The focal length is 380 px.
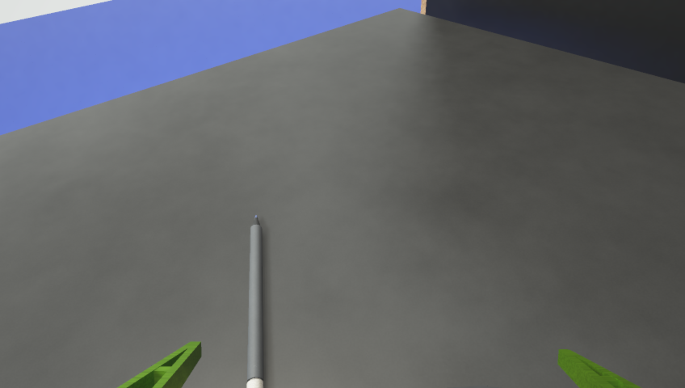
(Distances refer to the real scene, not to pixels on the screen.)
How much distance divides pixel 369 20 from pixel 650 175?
0.425m

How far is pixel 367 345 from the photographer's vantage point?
0.627 ft

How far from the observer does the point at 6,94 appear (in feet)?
7.204

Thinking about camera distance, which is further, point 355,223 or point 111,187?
point 111,187

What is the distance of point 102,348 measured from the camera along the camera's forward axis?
0.198 m

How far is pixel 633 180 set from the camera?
0.887 ft

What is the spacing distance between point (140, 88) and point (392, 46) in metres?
2.084

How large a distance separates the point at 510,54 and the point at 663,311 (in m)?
0.337

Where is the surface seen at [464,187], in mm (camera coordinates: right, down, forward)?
(88, -5, 276)

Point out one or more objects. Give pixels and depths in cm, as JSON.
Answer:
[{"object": "pen", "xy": [255, 309], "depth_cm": 20.2}]

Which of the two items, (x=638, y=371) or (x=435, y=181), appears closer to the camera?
(x=638, y=371)

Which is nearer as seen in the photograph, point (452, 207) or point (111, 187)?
point (452, 207)

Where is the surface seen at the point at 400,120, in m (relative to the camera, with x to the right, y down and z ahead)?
(0.053, -0.068, 0.352)

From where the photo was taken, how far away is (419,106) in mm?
369

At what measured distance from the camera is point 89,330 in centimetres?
20.7

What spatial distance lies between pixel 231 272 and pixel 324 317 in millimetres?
65

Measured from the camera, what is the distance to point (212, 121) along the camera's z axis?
0.371m

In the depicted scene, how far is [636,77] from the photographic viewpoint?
1.267 feet
